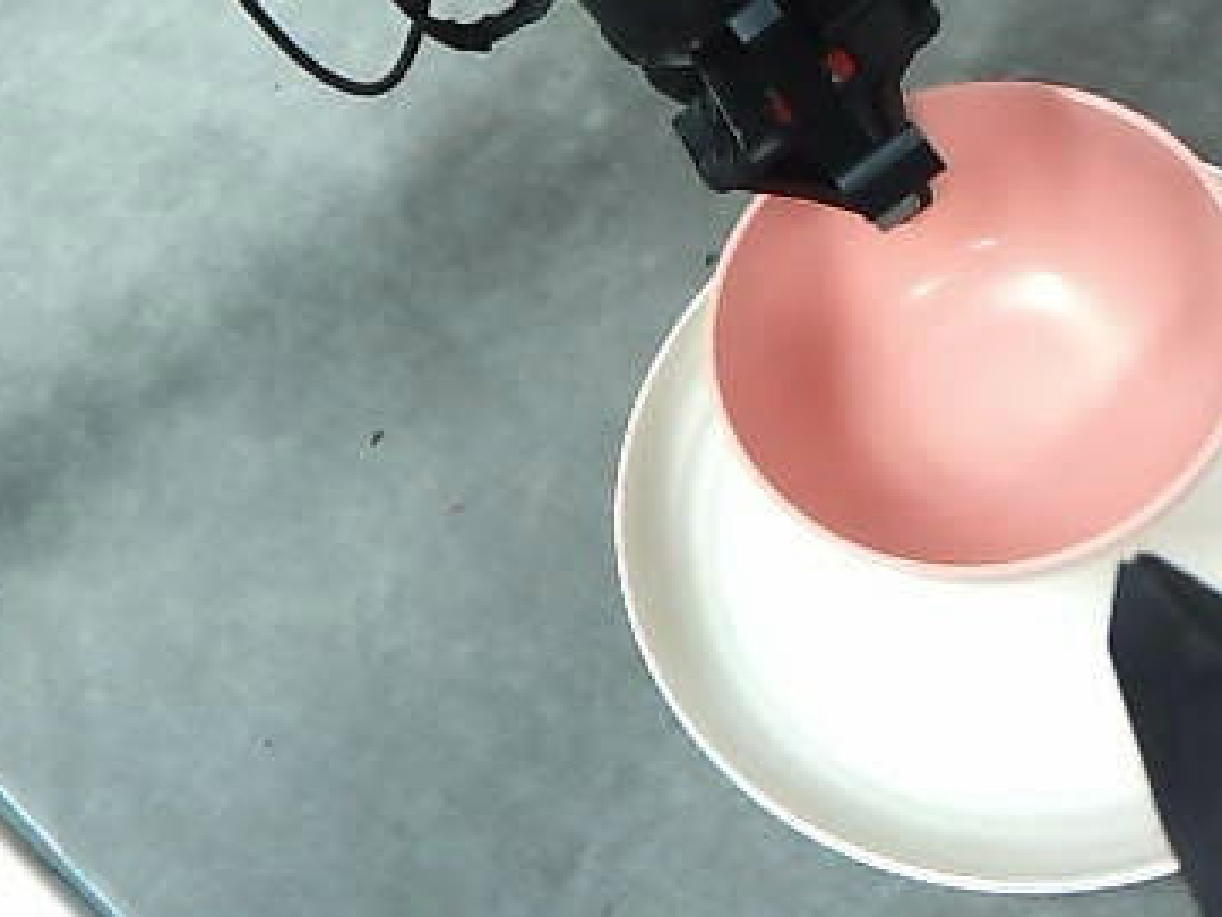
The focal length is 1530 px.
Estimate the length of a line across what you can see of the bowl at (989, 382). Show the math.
Physical span ≈ 12.2 cm
Edge pixels: (768, 484), (1221, 185)
Apparent span = √((1221 − 768)² + (484 − 185)²) = 543 px
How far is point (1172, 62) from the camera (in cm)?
45.7
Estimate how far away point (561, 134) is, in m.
0.540
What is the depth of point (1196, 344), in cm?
35.0
